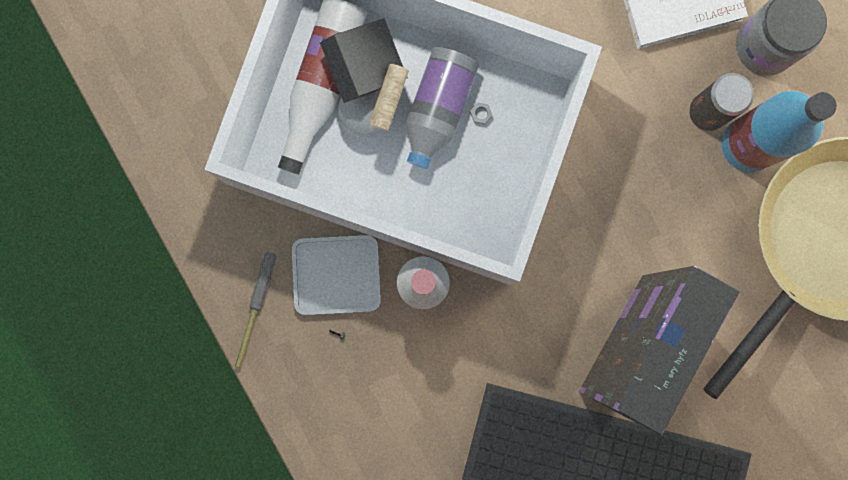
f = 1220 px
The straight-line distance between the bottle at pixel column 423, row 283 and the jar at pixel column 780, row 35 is 0.54 m.
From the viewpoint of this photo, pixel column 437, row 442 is 1.61 m away.
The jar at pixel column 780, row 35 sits 1.51 m from the camera.
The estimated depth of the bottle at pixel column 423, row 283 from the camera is 1.47 m.
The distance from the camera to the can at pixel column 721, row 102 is 1.50 m.
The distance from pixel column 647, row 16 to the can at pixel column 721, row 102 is 0.19 m.
